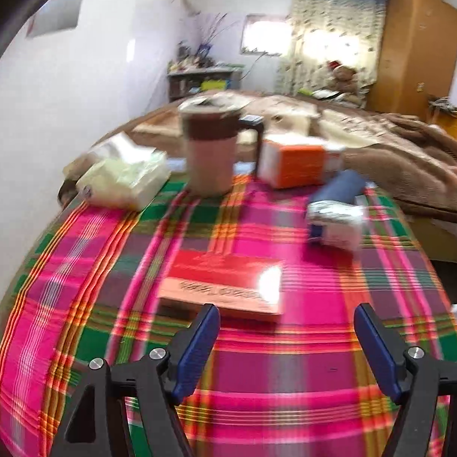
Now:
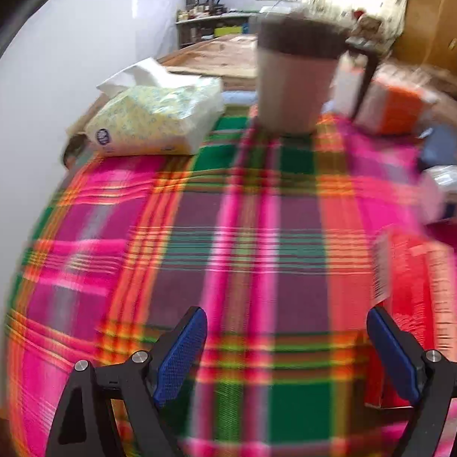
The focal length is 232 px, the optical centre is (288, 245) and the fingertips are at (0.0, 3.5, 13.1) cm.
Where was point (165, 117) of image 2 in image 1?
[122, 185]
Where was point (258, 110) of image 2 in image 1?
[190, 177]
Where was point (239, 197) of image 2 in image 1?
[160, 239]
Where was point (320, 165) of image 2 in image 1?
[222, 216]
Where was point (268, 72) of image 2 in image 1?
[188, 152]
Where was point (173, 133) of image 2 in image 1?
[127, 195]
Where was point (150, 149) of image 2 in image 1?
[115, 204]
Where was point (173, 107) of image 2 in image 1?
[128, 177]
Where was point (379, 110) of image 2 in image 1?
[275, 168]
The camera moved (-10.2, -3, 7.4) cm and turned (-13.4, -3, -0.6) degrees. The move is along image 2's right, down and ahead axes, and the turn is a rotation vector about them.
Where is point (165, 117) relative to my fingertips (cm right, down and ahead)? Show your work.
Same point in image 1: (122, 185)
Lens distortion: too large to triangulate
Depth ≈ 15.1 cm
Right of the camera ≈ -10.3 cm
Down from the camera ≈ -10.7 cm
From the fingertips = (right, down, depth) − fingertips = (-10.3, -10.7, 15.1) − (0.0, 3.5, 13.1) = (-10.3, -14.2, 2.0) cm
Between the fingers? no
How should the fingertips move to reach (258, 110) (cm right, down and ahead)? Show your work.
Same point in image 1: (190, 177)
Lens distortion: too large to triangulate
Depth ≈ 21.1 cm
Right of the camera ≈ -3.1 cm
Down from the camera ≈ -14.3 cm
From the fingertips = (right, down, depth) − fingertips = (-3.1, -14.3, 21.1) − (0.0, 3.5, 13.1) = (-3.1, -17.8, 8.0) cm
Between the fingers? no
